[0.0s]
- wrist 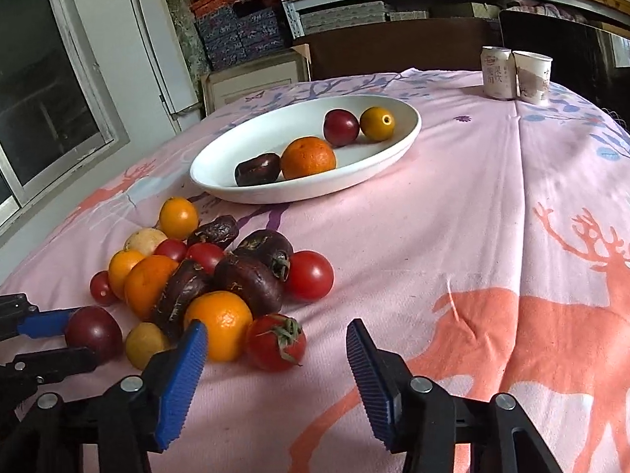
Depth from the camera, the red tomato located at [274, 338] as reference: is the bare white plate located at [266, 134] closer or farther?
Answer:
farther
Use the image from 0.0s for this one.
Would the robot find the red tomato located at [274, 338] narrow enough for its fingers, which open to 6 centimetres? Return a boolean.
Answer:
true
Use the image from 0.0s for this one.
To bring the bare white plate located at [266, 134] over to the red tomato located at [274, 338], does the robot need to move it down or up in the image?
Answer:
down
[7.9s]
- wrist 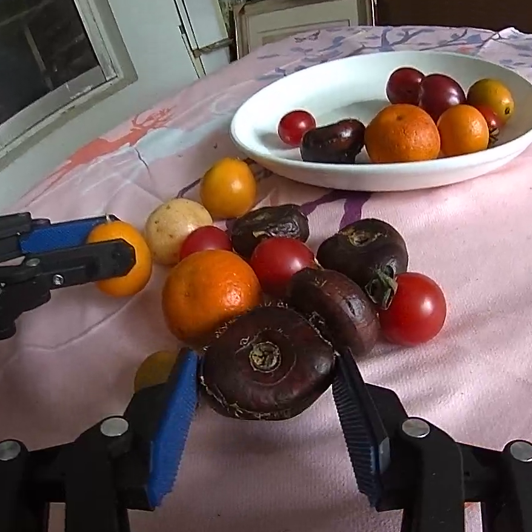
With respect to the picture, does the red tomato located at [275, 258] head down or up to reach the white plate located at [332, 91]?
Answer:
up
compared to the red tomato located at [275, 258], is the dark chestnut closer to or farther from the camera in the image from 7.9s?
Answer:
closer
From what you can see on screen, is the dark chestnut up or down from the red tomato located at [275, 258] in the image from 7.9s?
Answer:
down
